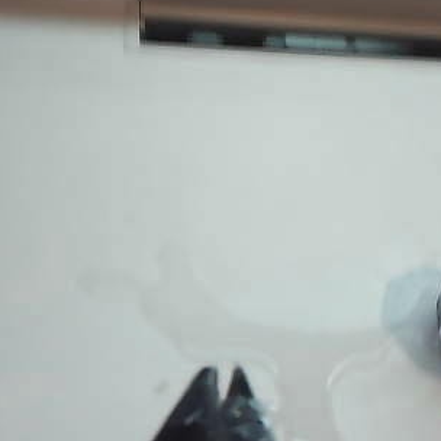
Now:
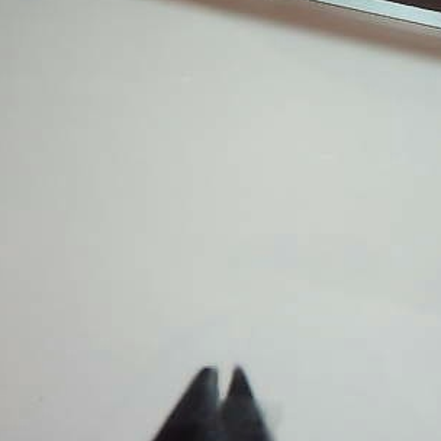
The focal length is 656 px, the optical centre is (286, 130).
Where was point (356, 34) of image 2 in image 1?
[5, 4]
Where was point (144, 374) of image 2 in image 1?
out of view
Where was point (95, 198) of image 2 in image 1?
out of view
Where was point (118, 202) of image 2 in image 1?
out of view
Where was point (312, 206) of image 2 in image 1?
out of view
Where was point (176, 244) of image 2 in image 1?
out of view
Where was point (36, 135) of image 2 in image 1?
out of view
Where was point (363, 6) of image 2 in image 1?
out of view
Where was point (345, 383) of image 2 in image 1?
out of view
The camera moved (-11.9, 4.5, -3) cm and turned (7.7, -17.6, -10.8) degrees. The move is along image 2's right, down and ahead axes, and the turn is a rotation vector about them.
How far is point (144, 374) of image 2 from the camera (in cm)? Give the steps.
Match in image 1: out of view, so can't triangulate
Estimated depth ≈ 28.9 cm
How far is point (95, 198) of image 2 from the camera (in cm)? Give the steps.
Match in image 1: out of view, so can't triangulate
Estimated depth ≈ 39.0 cm
